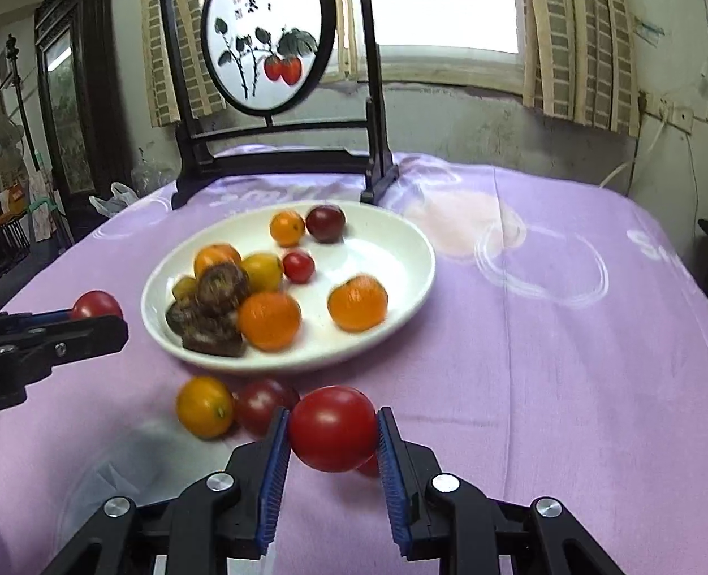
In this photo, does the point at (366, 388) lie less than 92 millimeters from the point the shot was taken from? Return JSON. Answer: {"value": false}
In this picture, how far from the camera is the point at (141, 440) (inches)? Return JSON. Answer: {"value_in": 7.4}
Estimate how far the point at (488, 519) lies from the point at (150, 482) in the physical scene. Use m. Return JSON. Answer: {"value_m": 0.201}
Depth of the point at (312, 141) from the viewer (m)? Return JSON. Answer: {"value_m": 1.152}
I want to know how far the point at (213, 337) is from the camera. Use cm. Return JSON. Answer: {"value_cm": 21.8}
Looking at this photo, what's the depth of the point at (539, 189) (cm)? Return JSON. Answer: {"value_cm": 46.2}
